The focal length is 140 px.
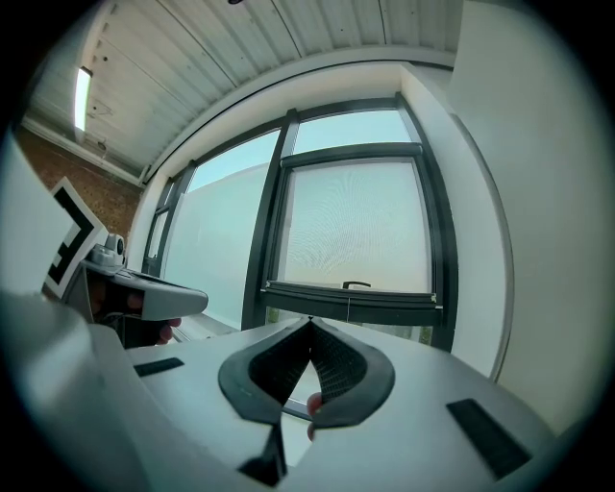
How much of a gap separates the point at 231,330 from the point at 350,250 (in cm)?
96.7

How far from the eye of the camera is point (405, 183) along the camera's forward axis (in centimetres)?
67.7

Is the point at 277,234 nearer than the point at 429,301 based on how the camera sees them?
No

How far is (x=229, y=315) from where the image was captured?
839 millimetres

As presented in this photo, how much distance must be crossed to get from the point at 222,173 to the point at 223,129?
1.768 feet

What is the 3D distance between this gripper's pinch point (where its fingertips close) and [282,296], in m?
0.62

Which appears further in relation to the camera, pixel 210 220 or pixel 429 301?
pixel 210 220

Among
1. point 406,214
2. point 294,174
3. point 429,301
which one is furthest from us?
point 294,174

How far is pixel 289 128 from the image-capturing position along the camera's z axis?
0.95 meters

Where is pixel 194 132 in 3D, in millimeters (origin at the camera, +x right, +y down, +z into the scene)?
(-1425, -1421, 1210)

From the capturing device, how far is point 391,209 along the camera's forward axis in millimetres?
673

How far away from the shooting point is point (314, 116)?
1047 millimetres

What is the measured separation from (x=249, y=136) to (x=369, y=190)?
1399 millimetres

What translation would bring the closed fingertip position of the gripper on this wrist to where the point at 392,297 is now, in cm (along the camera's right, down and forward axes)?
(34.4, 15.3, 42.1)

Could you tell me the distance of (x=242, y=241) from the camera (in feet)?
3.00

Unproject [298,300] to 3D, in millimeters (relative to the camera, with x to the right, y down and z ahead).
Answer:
(-55, 249, 651)

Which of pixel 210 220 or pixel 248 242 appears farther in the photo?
pixel 210 220

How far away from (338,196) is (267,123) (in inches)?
47.23

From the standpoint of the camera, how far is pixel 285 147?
912 millimetres

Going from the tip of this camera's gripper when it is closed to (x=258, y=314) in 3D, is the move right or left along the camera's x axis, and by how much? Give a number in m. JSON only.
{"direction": "left", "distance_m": 0.266}

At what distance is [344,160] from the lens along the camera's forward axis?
789mm

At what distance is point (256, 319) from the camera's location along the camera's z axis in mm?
679

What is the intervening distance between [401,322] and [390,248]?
33.2 cm

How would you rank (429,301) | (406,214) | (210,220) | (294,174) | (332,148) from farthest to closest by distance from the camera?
(210,220) > (294,174) > (332,148) > (406,214) > (429,301)

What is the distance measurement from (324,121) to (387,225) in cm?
108.1

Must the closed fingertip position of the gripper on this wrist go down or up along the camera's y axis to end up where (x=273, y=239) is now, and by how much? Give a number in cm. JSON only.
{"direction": "up", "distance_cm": 9.3}

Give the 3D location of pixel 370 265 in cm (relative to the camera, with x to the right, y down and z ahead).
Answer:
(28.3, 8.7, 64.7)
